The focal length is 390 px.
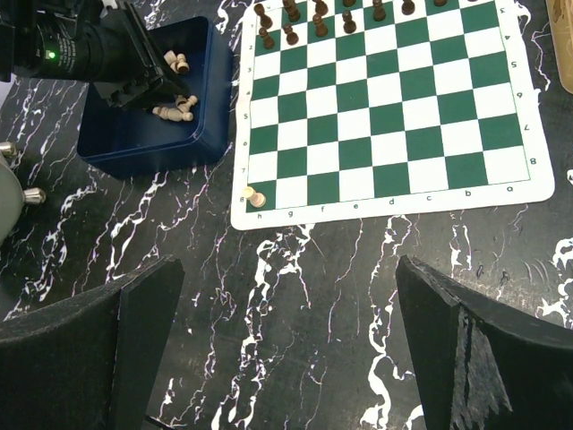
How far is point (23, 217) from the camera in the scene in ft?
1.931

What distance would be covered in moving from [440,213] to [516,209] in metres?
0.067

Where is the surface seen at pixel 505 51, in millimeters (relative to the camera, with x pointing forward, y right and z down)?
(401, 234, -174)

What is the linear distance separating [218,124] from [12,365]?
1.435 ft

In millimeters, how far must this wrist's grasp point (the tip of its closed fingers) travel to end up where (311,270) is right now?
260

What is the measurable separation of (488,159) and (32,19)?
42.9cm

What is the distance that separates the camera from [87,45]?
37.9 cm

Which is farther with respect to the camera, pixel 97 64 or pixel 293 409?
pixel 97 64

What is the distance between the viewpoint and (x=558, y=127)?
0.359 m

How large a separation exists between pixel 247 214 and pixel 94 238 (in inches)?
8.84

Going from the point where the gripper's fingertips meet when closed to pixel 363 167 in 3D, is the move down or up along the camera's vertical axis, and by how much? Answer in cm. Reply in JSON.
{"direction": "up", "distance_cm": 7.0}

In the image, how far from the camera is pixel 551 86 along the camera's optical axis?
0.373 m

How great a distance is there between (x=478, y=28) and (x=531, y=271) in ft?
0.897

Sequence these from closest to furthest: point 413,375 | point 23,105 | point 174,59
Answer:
point 413,375 < point 174,59 < point 23,105

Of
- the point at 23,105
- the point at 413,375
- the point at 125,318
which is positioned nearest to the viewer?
the point at 125,318

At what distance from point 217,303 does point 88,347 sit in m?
0.352

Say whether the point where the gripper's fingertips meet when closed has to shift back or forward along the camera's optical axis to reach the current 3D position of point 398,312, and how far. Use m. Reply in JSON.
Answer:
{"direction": "forward", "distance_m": 0.212}

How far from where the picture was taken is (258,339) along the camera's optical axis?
0.403 metres

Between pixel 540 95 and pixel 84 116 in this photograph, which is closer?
pixel 540 95

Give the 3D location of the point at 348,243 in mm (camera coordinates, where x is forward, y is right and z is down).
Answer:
(400, 65, 29)

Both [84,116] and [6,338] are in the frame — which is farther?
[84,116]

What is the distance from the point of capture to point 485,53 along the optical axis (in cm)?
40.8

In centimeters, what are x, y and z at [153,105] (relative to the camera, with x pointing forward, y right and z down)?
(50.1, -16.8, -13.9)

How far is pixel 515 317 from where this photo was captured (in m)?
0.083

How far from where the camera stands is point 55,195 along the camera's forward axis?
0.578 meters

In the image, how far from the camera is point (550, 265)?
0.327m

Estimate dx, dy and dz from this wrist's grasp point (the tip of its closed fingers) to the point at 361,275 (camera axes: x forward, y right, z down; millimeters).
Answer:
(236, 75, 41)
